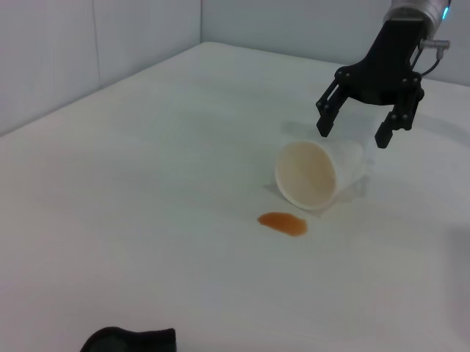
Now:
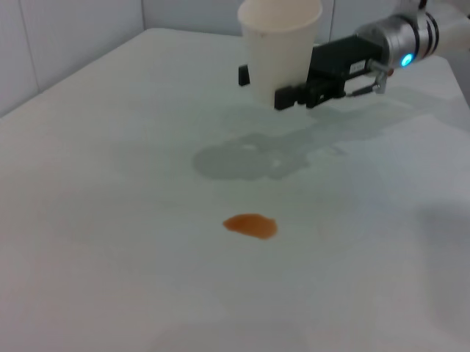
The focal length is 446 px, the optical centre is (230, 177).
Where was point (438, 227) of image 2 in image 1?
[465, 246]
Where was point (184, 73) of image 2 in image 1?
[234, 84]
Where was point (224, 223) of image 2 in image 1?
[258, 218]
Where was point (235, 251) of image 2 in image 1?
[265, 243]
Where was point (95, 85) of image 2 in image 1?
[151, 87]
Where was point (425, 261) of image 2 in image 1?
[448, 274]
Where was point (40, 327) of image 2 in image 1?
[86, 284]
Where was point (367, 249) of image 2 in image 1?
[392, 257]
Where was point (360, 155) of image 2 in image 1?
[396, 173]
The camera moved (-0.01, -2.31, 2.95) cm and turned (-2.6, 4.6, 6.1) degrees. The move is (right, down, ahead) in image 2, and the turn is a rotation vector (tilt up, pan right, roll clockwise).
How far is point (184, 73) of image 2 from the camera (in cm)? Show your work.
In image 1: (234, 84)
Lens distortion: small
With the camera's turn undone = (234, 84) rotated by (2.6, -4.6, -6.1) degrees = (187, 64)
Shift in y = 64 − 73 = -9 px, too small to triangulate
Estimated depth ≈ 72.5 cm
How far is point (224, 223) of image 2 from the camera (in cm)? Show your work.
In image 1: (258, 218)
Lens distortion: small
With the camera's turn undone = (258, 218) rotated by (2.6, -4.6, -6.1) degrees = (225, 196)
Shift in y = 196 − 223 = -27 px
Pixels from centre = 196 − 177 = 19 px
Depth = (focal length × move down − pixels from centre × move ahead) / shift = (446 × (-2.31) − 19 × 2.95) / (-27) = (-1030.26 − 56.05) / (-27) = -1086.31 / (-27) = 40.2 cm
